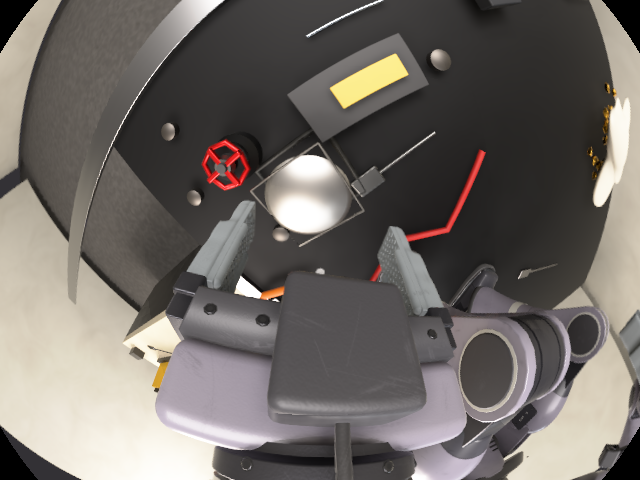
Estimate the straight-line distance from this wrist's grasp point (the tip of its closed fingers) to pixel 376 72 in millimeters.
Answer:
274

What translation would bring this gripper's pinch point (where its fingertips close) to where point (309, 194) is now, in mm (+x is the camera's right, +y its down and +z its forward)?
(-16, -61, 172)

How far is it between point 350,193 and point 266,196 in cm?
13.0

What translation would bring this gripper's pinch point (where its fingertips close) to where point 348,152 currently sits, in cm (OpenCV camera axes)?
(5.1, -15.1, 22.2)

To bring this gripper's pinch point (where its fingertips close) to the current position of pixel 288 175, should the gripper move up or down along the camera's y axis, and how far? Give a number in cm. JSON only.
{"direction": "up", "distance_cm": 8.6}

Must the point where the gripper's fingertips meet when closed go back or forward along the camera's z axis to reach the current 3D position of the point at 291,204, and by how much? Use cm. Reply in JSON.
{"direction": "forward", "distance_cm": 18.3}

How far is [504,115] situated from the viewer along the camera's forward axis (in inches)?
11.77

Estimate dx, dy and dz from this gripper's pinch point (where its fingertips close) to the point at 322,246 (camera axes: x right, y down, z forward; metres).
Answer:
(0.005, 0.022, 0.347)

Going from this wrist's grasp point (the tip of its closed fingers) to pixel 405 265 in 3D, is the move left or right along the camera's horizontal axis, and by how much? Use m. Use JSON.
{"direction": "right", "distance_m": 0.048}

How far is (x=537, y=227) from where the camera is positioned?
0.451 metres

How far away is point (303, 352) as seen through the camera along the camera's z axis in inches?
1.50

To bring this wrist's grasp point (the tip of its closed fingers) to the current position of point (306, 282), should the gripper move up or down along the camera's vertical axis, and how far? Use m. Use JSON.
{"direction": "down", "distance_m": 0.017}

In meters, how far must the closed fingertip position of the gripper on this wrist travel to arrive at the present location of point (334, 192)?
0.182

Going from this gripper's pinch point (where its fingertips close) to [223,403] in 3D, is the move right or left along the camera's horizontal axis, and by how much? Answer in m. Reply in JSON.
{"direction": "left", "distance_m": 0.025}

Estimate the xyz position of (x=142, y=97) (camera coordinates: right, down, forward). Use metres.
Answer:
(-0.369, -0.296, 0.291)

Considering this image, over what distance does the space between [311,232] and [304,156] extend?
12.7 cm

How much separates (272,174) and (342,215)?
0.126 metres

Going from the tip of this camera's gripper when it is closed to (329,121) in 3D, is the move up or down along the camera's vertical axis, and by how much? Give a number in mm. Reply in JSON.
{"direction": "up", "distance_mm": 180}

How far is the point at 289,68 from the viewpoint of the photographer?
11.48 inches

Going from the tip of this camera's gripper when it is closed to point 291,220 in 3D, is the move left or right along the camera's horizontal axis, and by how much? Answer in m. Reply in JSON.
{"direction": "left", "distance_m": 0.047}
